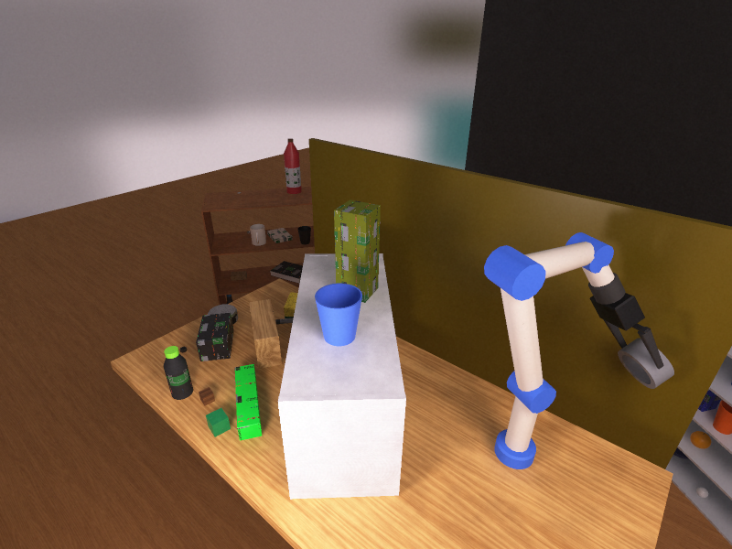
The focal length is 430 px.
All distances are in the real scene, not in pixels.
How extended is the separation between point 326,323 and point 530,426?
44.6 centimetres

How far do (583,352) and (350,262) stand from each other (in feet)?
2.162

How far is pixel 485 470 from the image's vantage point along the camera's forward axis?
0.883 meters

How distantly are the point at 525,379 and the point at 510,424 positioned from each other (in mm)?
149

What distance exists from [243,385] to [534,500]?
26.14 inches

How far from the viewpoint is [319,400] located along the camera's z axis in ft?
2.308

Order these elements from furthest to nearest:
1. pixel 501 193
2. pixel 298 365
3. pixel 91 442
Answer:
pixel 91 442 > pixel 501 193 > pixel 298 365

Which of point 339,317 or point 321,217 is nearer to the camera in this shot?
point 339,317

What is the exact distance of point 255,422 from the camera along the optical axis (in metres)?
0.934

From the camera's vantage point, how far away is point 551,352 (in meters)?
1.173

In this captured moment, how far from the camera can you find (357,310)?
794mm

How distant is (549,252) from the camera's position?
28.23 inches

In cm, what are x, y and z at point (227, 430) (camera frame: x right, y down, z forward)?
(-30.7, 34.6, 96.4)

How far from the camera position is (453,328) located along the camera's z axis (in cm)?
136.5

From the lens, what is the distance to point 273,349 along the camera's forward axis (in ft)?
3.680

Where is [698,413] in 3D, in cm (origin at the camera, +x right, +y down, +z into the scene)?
(133.4, 55.6, 174.4)

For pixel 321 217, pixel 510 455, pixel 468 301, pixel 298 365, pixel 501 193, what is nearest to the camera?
pixel 298 365

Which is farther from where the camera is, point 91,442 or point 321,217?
point 91,442

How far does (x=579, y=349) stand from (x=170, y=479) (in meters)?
1.692

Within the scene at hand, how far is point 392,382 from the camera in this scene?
742 mm

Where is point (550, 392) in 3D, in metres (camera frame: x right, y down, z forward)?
(0.338, 0.215, 0.796)

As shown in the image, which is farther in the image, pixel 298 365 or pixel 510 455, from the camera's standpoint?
pixel 510 455

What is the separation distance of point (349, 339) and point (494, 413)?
43.3cm
